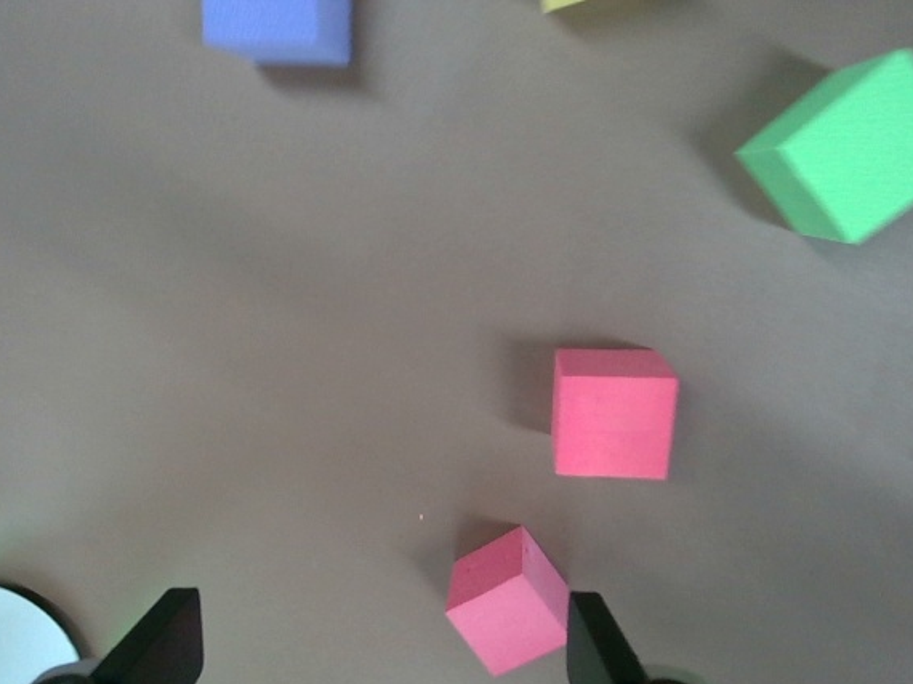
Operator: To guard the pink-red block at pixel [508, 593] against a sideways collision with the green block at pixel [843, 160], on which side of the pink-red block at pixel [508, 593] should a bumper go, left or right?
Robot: Right
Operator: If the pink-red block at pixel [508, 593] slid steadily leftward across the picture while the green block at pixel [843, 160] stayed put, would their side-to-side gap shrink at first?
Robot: No
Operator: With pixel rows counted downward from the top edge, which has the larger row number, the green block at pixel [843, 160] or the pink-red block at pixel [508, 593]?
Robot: The pink-red block
